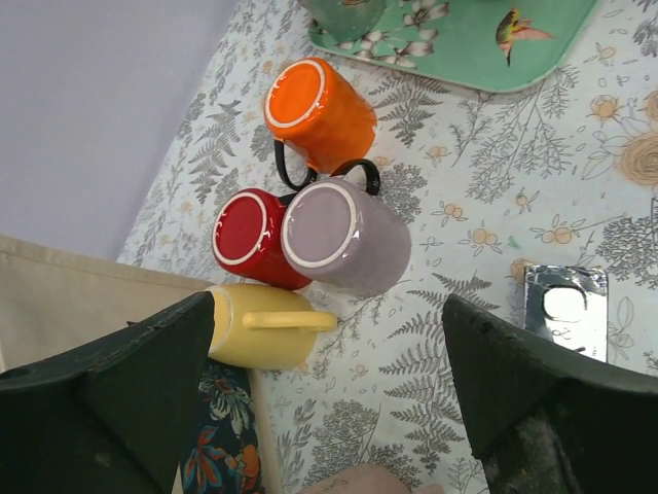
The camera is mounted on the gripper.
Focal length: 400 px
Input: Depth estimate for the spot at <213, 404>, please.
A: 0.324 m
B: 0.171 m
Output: A
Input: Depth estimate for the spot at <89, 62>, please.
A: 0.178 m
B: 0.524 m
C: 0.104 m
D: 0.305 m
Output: B
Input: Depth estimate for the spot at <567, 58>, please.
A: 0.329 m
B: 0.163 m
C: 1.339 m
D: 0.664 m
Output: A
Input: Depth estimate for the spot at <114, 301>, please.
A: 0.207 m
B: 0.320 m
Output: B
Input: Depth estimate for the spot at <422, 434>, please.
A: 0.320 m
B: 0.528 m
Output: A
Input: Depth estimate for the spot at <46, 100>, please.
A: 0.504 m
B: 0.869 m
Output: A
